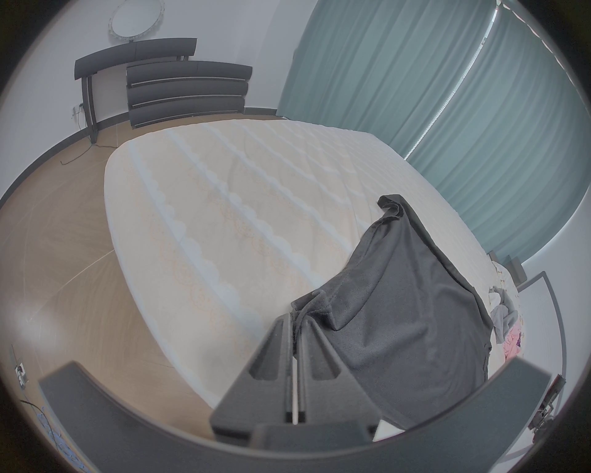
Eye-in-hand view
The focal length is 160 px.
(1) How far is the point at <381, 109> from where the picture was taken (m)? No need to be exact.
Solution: 1.13
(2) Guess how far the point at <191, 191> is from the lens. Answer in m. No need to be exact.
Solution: 0.17
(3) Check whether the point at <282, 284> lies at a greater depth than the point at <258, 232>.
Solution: No.
